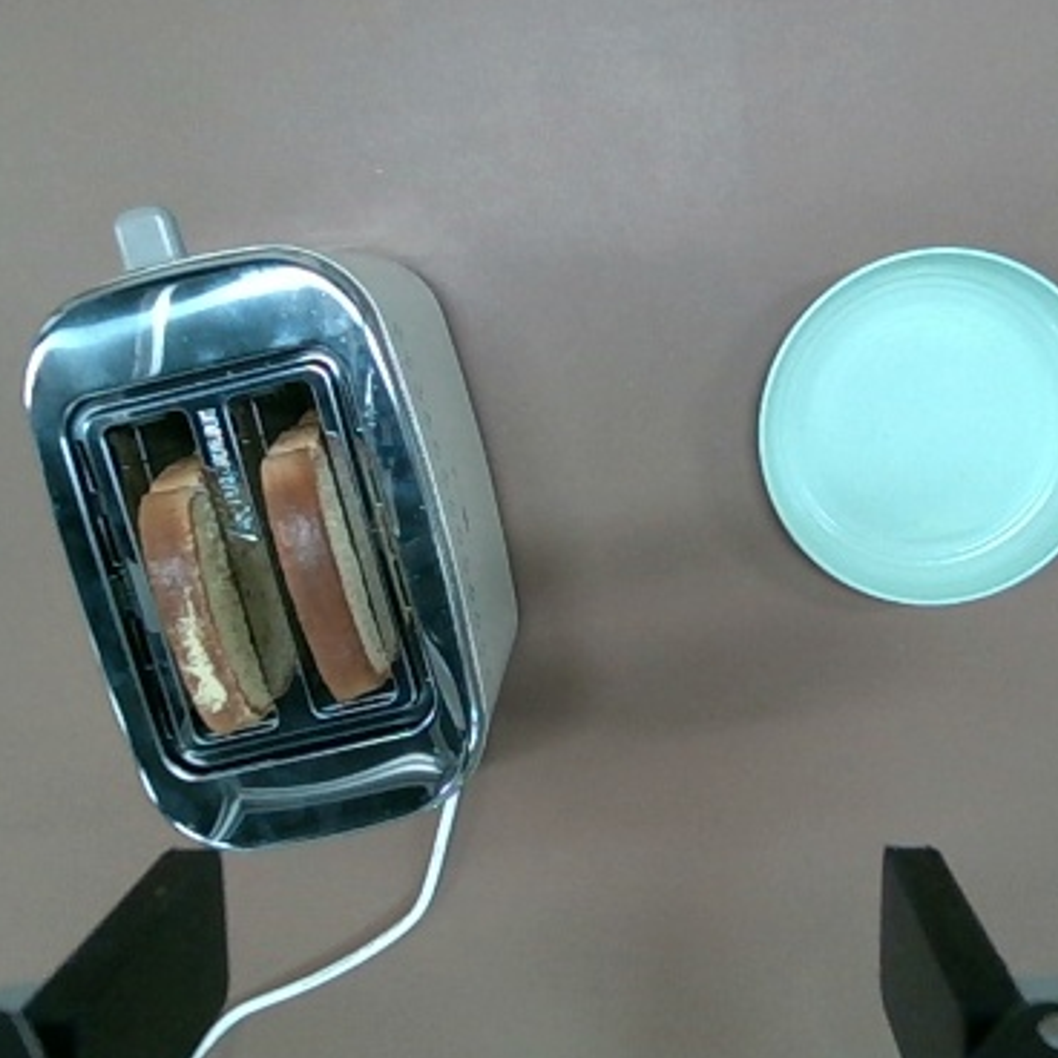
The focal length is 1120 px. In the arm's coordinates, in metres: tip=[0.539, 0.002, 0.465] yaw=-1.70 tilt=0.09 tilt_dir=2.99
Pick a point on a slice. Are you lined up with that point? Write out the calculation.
Slice: pixel (346, 625)
Where the gripper would land: (610, 411)
Gap right in the image ≈ -0.097 m
Gap up in the image ≈ -0.047 m
Image right, in the arm's axes = (cos(yaw), sin(yaw)) = (cos(-1.70), sin(-1.70)) = (-0.129, -0.992)
Image up, in the arm's axes = (-sin(yaw), cos(yaw)) = (0.992, -0.129)
Move = gap right × image right + gap up × image up = -0.097 × (-0.129, -0.992) + (-0.047) × (0.992, -0.129) = (-0.034, 0.102) m
Goal = tip + move = (0.539, 0.002) + (-0.034, 0.102) = (0.505, 0.104) m
Distance to move = √((-0.034)² + 0.102²) = 0.108 m
Lined up (within 0.02 m)? 0.108 ≥ 0.02, so no
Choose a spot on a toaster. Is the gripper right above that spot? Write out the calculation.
Toaster: pixel (199, 357)
Where the gripper would land: (610, 411)
Gap right in the image ≈ -0.159 m
Gap up in the image ≈ 0.051 m
Image right, in the arm's axes = (cos(yaw), sin(yaw)) = (cos(-1.70), sin(-1.70)) = (-0.129, -0.992)
Image up, in the arm's axes = (-sin(yaw), cos(yaw)) = (0.992, -0.129)
Move = gap right × image right + gap up × image up = -0.159 × (-0.129, -0.992) + 0.051 × (0.992, -0.129) = (0.071, 0.151) m
Goal = tip + move = (0.539, 0.002) + (0.071, 0.151) = (0.610, 0.153) m
Distance to move = √(0.071² + 0.151²) = 0.167 m
Lined up (within 0.02 m)? 0.167 ≥ 0.02, so no
